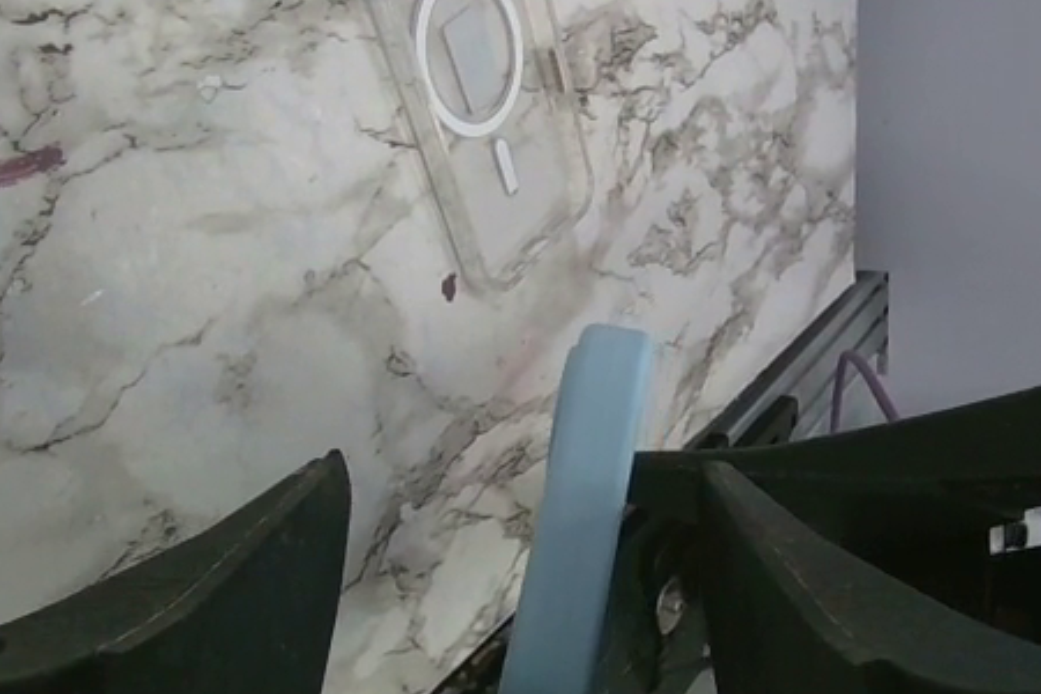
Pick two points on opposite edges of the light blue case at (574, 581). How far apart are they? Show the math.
Physical size: about 1.1 cm
Opposite edges: (528, 572), (610, 588)
Apparent size = sqrt((610 - 528)^2 + (588 - 572)^2) = 84 px
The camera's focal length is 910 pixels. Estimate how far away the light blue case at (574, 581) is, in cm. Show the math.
Depth = focal length * physical size / apparent size = 910 * 1.1 / 84 = 11.9 cm
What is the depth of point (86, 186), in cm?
19.9
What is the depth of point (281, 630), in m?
0.110
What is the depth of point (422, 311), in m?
0.295
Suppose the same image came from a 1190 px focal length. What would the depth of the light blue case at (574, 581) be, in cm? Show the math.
Depth = focal length * physical size / apparent size = 1190 * 1.1 / 84 = 15.6 cm
